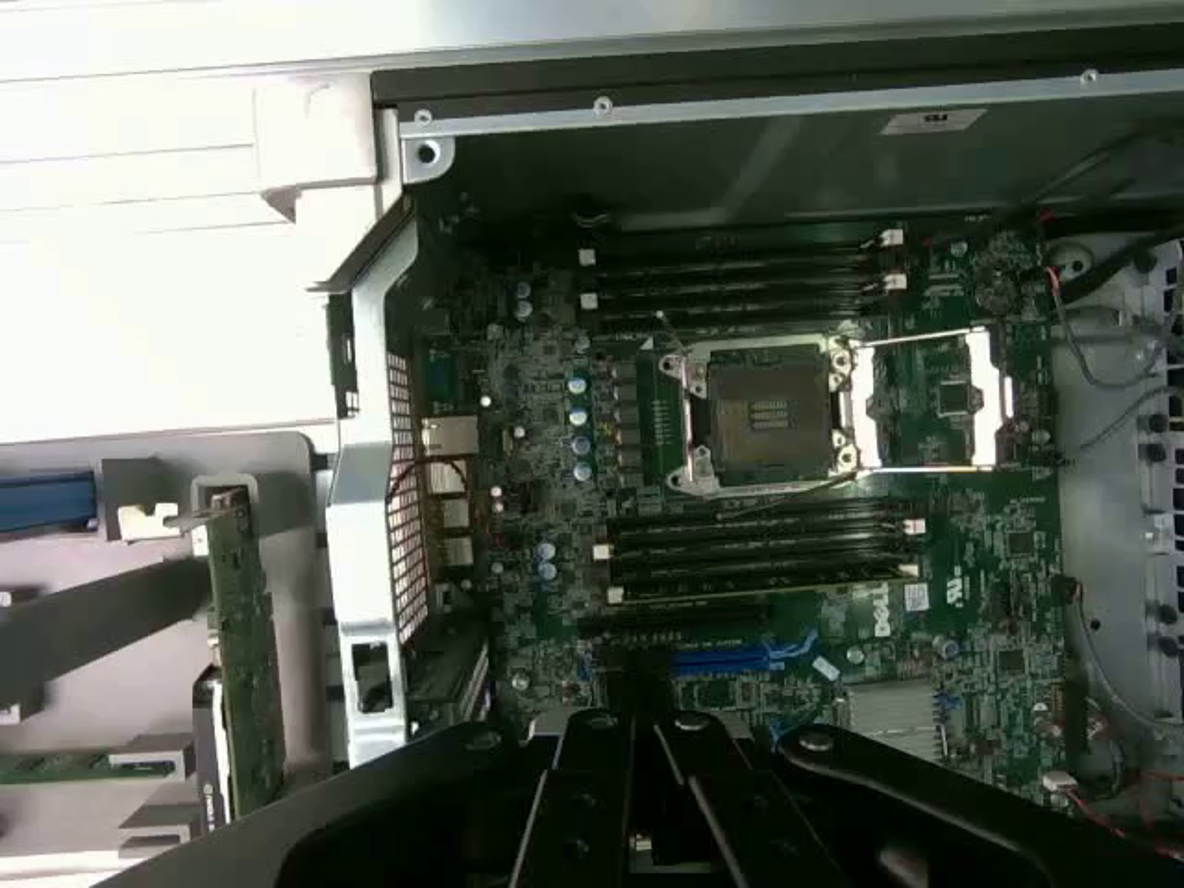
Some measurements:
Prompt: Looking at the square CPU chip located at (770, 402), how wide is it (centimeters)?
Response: around 5.8 centimeters

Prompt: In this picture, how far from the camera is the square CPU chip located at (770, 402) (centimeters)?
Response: around 35.0 centimeters

